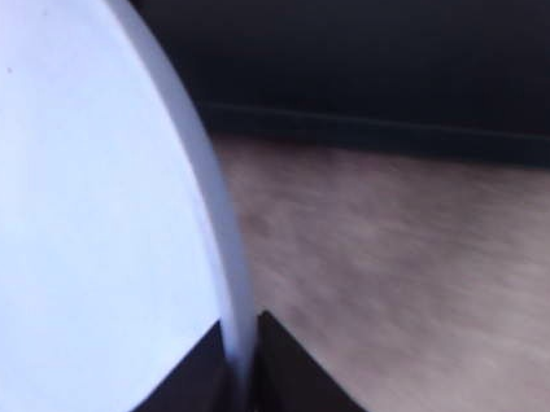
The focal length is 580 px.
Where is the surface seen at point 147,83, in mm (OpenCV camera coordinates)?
(-20, -19, 90)

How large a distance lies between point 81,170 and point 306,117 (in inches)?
4.45

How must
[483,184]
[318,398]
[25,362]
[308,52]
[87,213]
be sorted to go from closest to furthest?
1. [318,398]
2. [87,213]
3. [25,362]
4. [483,184]
5. [308,52]

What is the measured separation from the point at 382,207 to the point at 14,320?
0.135 meters

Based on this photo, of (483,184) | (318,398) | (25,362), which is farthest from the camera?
(483,184)

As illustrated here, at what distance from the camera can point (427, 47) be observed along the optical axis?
0.712 ft

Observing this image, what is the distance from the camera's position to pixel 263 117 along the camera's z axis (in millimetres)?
244

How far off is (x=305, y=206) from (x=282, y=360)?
14.3 cm

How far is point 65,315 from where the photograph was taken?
0.166 metres

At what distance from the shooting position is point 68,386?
0.567ft

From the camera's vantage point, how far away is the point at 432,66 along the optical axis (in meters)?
0.216

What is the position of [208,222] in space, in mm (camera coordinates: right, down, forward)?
(-10, 3, 90)

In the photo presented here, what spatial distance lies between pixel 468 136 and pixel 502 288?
5.3 cm

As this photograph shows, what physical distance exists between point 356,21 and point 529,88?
6.9 cm

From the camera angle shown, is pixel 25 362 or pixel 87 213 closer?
pixel 87 213

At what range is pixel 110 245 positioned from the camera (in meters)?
0.144

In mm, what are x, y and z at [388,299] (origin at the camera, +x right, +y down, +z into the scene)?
(42, 35, 221)

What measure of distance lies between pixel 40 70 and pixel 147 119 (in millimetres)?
42

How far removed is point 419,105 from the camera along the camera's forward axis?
0.217 meters

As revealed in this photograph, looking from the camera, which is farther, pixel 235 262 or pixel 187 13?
pixel 187 13

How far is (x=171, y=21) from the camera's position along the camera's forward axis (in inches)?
10.66

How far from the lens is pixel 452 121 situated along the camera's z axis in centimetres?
21.1

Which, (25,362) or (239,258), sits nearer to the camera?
(239,258)
